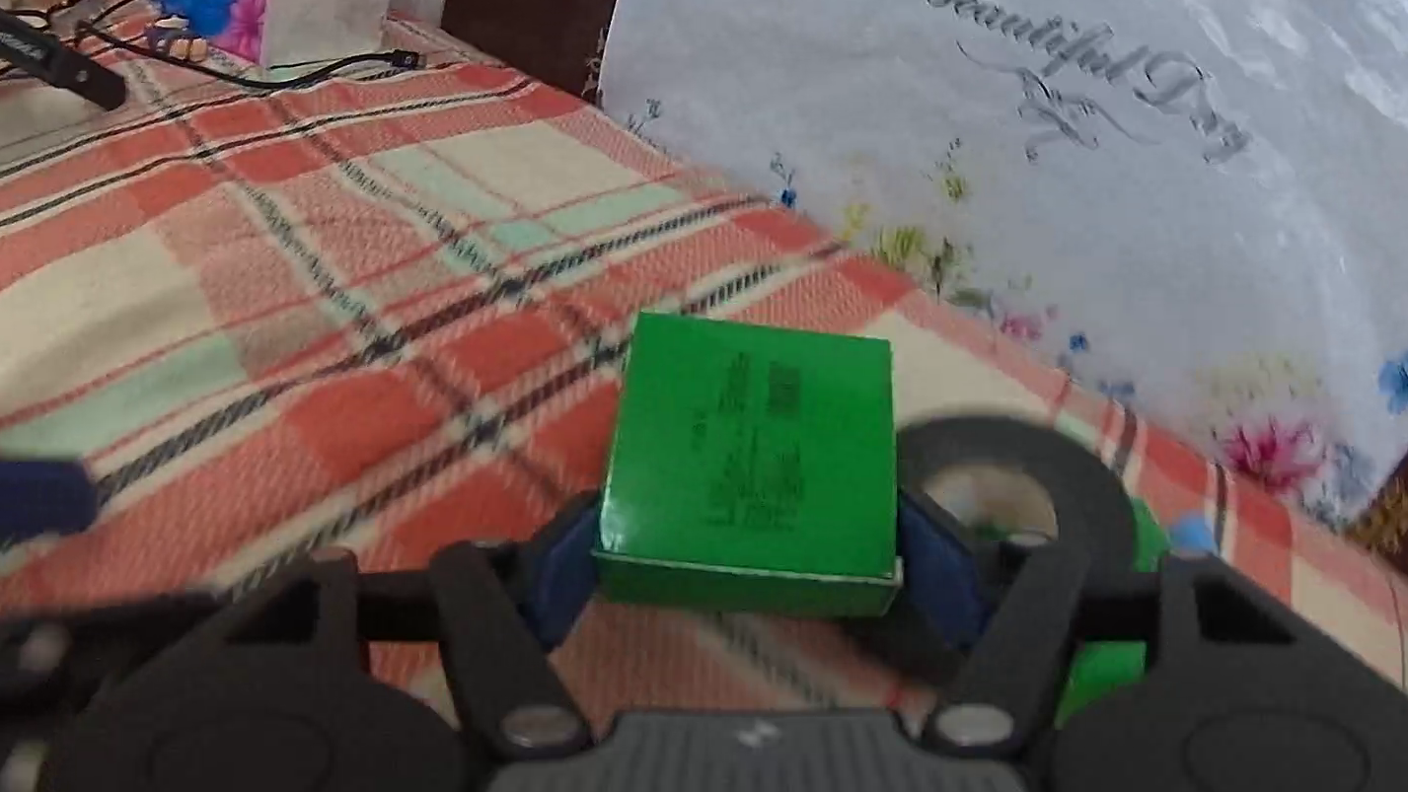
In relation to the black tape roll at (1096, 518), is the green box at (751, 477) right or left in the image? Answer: left
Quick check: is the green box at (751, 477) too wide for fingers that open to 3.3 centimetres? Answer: yep
